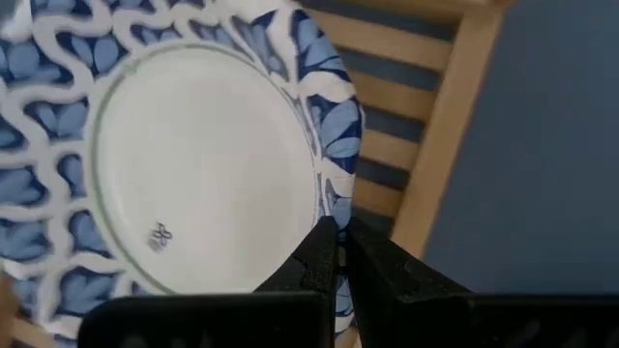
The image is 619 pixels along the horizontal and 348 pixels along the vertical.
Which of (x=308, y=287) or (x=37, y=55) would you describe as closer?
(x=308, y=287)

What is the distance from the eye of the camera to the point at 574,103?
0.156 metres

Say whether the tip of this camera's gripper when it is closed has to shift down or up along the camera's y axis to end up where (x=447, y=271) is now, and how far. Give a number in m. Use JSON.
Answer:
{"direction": "down", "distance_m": 0.033}

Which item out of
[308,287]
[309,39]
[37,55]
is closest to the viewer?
[308,287]

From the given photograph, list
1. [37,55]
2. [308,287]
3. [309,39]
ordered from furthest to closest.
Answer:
[37,55]
[309,39]
[308,287]

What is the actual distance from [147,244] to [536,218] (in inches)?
7.98

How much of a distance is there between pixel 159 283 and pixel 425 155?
0.154m

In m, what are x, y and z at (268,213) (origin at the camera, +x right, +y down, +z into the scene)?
(-0.021, 0.018, 0.149)

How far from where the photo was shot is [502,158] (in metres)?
0.164

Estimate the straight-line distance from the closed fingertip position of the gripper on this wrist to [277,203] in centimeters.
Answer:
4.7

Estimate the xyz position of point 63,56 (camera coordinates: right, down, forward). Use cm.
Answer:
(-11.4, -5.5, 14.2)

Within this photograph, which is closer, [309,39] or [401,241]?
[309,39]

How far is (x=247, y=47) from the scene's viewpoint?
5.08 inches

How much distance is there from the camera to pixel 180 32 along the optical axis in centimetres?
13.8

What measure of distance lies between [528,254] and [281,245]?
0.128 metres

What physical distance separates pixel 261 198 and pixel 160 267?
0.067 m

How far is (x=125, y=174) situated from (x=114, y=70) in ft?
0.169

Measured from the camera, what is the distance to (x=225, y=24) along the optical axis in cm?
12.8

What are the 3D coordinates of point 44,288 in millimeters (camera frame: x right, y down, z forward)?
(-127, 53, 147)

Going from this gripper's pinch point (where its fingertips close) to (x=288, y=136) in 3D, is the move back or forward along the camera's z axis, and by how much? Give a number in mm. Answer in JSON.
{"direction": "forward", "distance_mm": 29}

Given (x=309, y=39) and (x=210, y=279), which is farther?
(x=210, y=279)

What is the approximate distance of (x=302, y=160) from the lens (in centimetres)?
13.8

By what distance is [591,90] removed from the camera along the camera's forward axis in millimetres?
155

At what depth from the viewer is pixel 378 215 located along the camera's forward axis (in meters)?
0.177

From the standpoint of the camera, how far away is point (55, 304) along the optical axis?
0.484 feet

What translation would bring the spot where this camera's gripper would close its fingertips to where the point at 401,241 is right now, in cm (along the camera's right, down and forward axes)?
(3.8, 1.6, 5.9)

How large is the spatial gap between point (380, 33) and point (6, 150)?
0.630 ft
